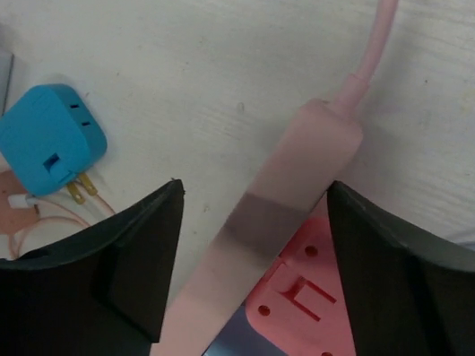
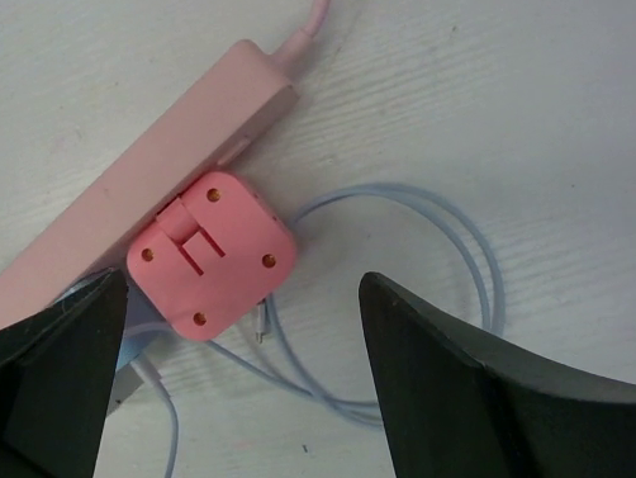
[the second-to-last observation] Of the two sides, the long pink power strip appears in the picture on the right.
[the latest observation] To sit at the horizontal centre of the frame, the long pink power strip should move right.
